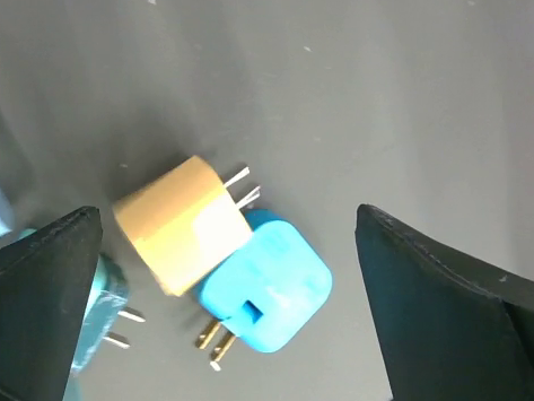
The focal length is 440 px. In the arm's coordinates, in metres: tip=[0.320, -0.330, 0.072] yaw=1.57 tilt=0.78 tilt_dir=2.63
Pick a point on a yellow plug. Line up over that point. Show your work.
Yellow plug: at (184, 224)
Spot straight below the gripper: (197, 195)
Gap right in the picture ≈ -0.005 m
Gap up in the picture ≈ -0.011 m
Picture right, in the arm's axes = (cos(yaw), sin(yaw)) = (cos(1.57), sin(1.57)) = (0.001, 1.000)
Picture up, in the arm's axes = (-sin(yaw), cos(yaw)) = (-1.000, 0.001)
Move = gap right × picture right + gap up × picture up = -0.005 × (0.001, 1.000) + (-0.011) × (-1.000, 0.001) = (0.011, -0.005) m
Goal = tip + move = (0.320, -0.330) + (0.011, -0.005) = (0.331, -0.335) m
Distance to move = √(0.011² + (-0.005)²) = 0.012 m
Already lined up (within 0.02 m)? 0.012 < 0.02, so yes
